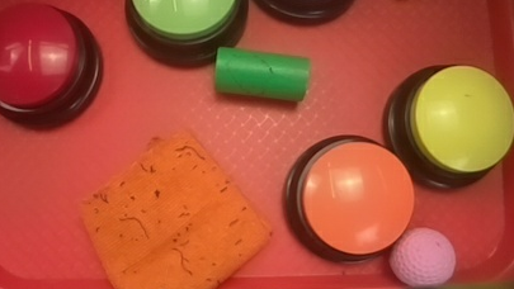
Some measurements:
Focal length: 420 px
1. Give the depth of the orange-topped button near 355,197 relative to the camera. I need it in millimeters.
~270 mm
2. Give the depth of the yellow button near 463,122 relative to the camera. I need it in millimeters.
~266 mm
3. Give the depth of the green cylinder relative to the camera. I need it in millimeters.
~277 mm
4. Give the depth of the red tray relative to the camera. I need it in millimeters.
~301 mm
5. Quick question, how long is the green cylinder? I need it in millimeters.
~63 mm
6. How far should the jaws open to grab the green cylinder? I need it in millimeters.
~30 mm
